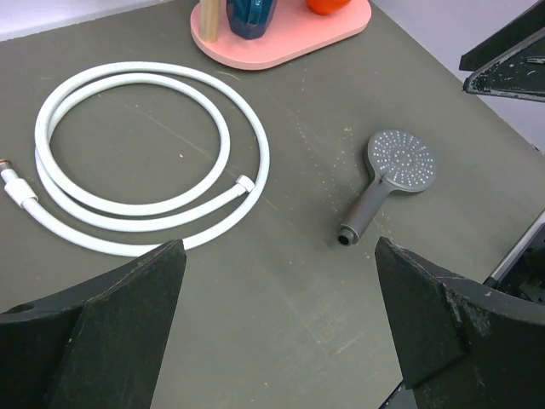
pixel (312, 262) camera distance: 43.5 cm
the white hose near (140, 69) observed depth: 50.6 cm
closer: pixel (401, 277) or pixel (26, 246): Pixel (401, 277)
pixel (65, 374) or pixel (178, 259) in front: Pixel (65, 374)
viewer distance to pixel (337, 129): 55.1 cm
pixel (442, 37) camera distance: 72.6 cm
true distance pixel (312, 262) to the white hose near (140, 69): 38.8 cm
